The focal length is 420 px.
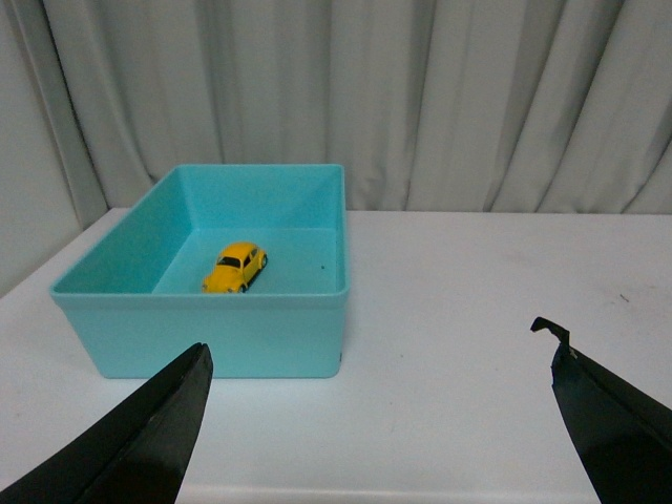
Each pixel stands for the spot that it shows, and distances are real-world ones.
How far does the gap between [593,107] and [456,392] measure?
0.458 metres

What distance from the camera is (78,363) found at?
425 mm

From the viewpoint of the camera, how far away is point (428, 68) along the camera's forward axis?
0.560 metres

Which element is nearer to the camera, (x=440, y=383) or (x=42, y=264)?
(x=440, y=383)

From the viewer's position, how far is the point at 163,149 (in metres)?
0.634

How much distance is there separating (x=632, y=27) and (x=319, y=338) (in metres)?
0.562

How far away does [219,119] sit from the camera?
61.4 cm

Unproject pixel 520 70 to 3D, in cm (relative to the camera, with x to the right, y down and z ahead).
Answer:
(25.6, -25.9, 57.6)

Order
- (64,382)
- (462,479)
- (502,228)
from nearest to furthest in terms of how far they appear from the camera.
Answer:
(462,479) < (64,382) < (502,228)

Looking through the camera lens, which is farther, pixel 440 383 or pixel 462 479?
pixel 440 383

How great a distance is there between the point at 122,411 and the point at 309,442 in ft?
1.019

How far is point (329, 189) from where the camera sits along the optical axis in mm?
620

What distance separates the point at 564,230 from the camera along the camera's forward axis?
2.283 ft

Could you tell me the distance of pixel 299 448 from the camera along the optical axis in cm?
34.9

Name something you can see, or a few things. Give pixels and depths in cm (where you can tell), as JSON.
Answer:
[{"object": "yellow beetle toy", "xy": [235, 267], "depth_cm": 49.8}, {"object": "teal bin", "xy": [210, 336]}, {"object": "white table", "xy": [452, 347], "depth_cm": 45.7}]

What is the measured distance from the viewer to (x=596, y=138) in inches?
23.88

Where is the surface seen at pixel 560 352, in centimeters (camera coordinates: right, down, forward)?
(5.2, 2.2, 9.7)

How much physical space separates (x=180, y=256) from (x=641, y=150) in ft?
2.255
